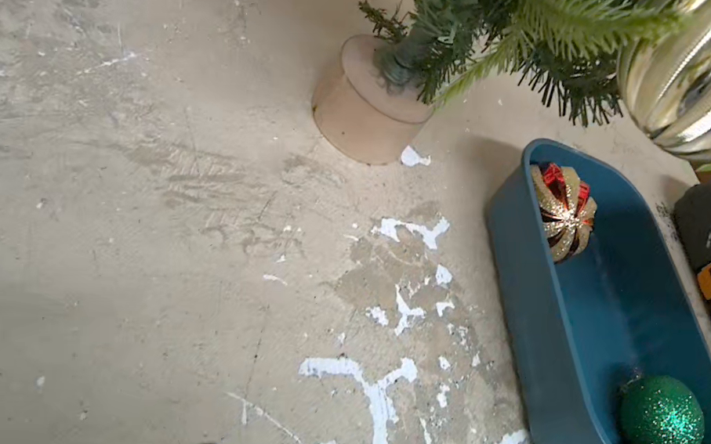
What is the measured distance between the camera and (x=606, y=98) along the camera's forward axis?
0.240 meters

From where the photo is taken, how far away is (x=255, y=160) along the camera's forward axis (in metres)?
0.349

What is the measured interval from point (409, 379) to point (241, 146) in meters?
0.168

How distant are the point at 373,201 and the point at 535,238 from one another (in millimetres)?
115

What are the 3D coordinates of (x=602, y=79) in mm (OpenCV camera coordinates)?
(119, -65, 230)

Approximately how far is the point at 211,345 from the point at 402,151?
18.5 centimetres

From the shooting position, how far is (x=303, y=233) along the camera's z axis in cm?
33.8

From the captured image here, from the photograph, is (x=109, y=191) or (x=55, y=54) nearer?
(x=109, y=191)

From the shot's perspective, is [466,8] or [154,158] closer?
[466,8]

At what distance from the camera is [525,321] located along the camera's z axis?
347 millimetres

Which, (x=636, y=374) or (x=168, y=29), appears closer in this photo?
(x=168, y=29)

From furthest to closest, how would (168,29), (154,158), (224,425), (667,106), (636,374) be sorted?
1. (636,374)
2. (168,29)
3. (154,158)
4. (224,425)
5. (667,106)

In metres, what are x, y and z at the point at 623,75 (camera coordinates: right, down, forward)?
(0.105, -0.054, 0.186)

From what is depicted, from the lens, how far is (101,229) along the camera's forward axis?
290mm

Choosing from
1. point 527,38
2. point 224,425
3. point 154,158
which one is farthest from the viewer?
point 154,158

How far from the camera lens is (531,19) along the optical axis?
201mm

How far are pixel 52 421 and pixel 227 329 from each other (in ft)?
0.239

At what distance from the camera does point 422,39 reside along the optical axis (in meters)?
0.338

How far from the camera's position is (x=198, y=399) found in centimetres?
27.0

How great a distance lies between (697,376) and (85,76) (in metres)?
0.448

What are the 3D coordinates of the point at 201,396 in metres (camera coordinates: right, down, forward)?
(-0.065, 0.073, 0.272)

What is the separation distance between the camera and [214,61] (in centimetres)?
37.3

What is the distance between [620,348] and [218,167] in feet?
1.109
